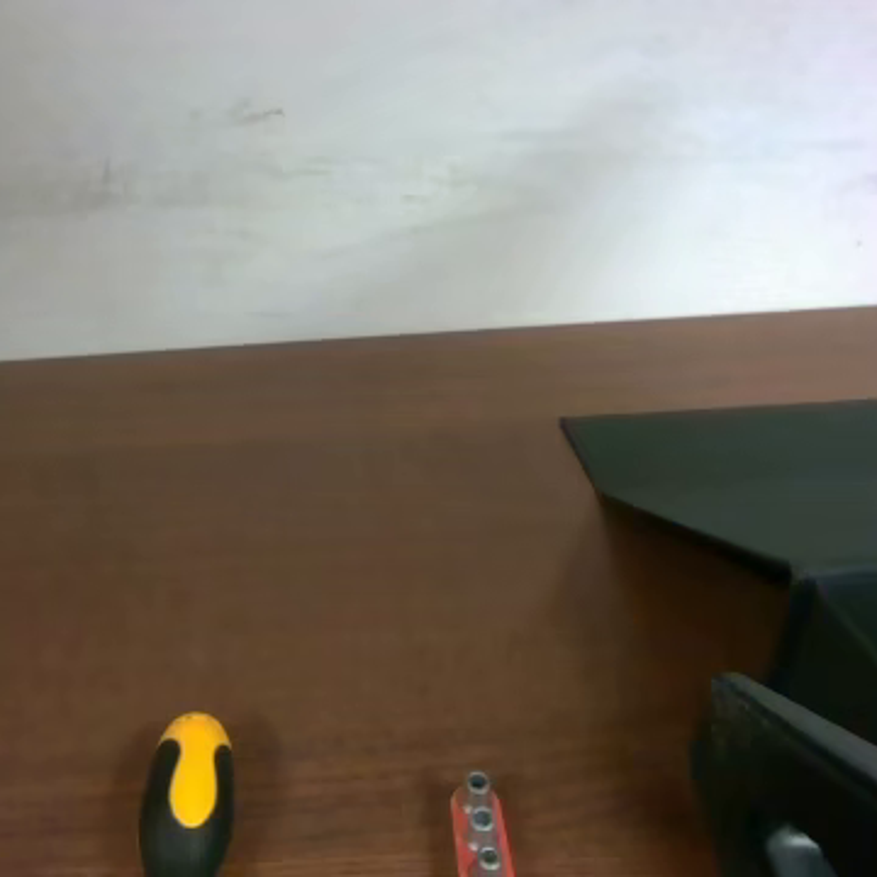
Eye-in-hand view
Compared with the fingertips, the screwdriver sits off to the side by 4.1 cm to the left.
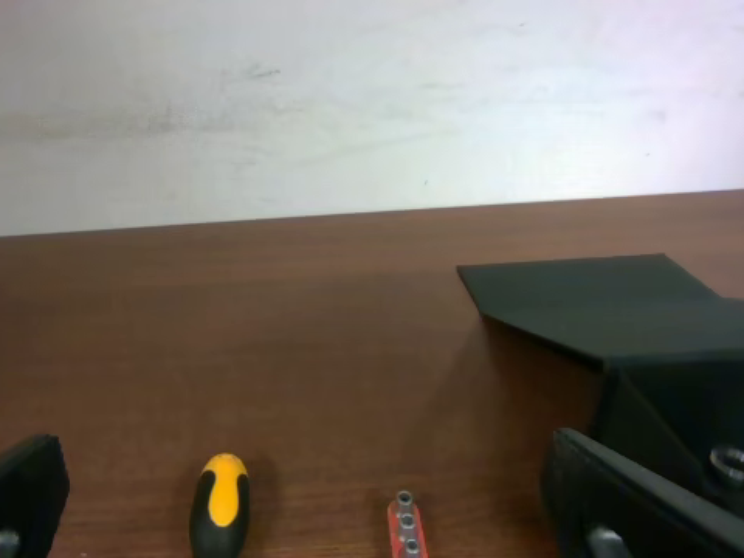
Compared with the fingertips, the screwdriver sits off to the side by 4.1 cm to the left.
